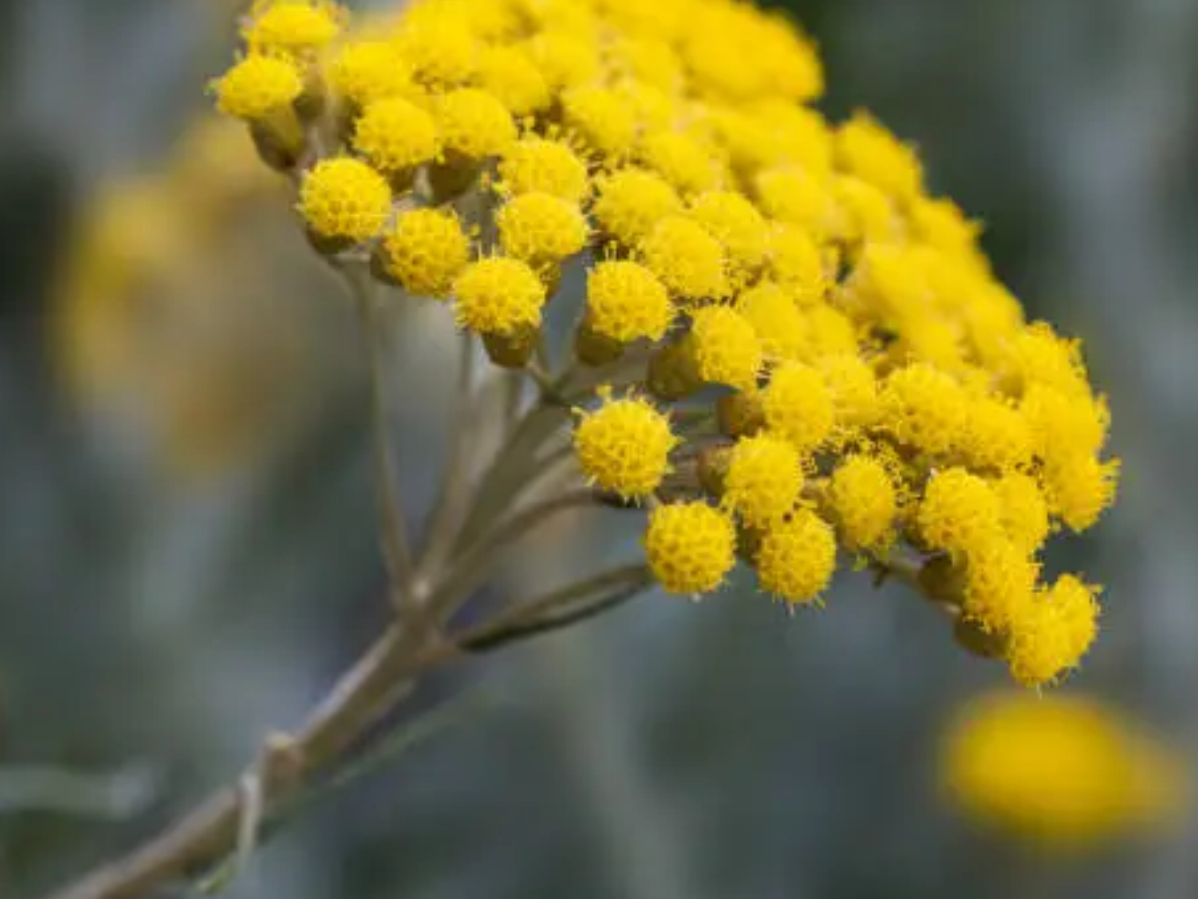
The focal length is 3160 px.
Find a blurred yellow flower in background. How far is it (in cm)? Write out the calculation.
Pixel: (186, 305)
Opposite edges: (186, 130), (186, 477)
Apparent size = 477 - 130 = 347 px
True size: about 2.9 cm
Distance from the camera = focal length * true size / apparent size = 3160 * 2.9 / 347 = 26.4 cm
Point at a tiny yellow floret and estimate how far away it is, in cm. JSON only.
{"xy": [1053, 633], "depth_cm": 13.1}
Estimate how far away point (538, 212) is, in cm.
12.9
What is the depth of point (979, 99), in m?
0.25
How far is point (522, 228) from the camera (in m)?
0.13
